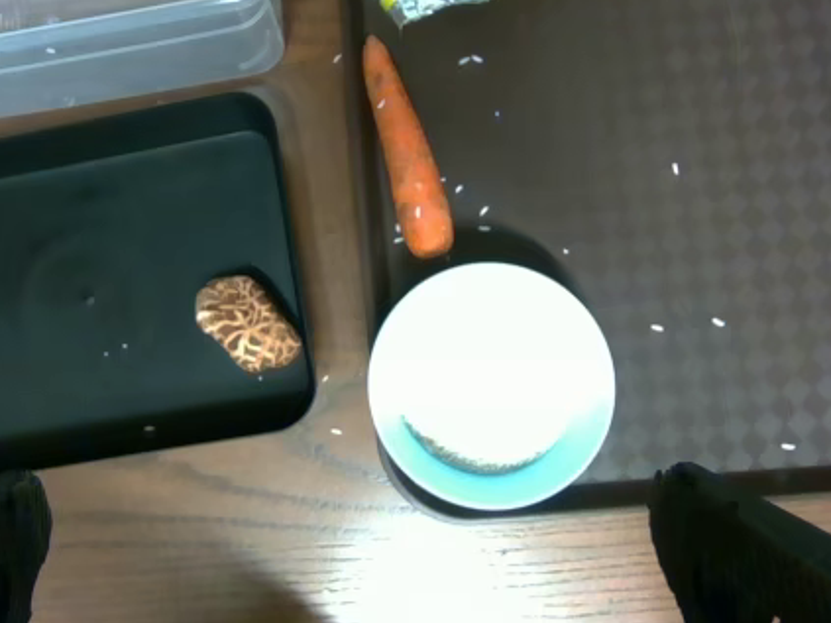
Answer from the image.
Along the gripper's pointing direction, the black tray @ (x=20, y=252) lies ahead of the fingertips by eleven inches.
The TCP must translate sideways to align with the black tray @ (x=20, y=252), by eight inches to the left.
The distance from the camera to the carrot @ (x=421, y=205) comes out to fourteen inches.
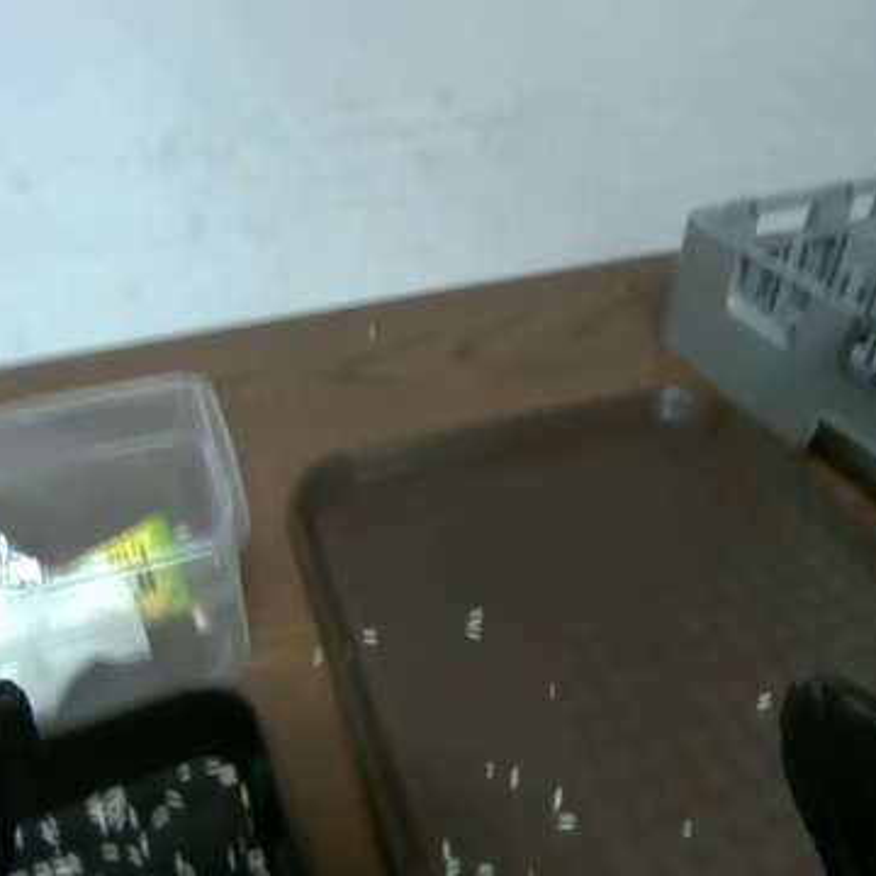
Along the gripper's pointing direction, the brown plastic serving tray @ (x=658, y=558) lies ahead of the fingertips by eleven inches.
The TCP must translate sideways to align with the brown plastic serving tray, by five inches to the right.
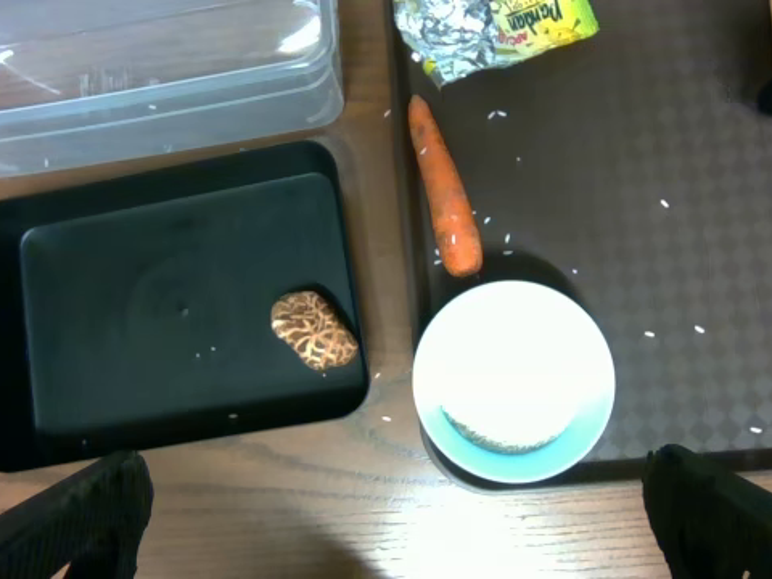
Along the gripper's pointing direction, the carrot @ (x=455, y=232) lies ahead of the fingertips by ten inches.
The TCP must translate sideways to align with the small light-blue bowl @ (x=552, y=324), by four inches to the right.
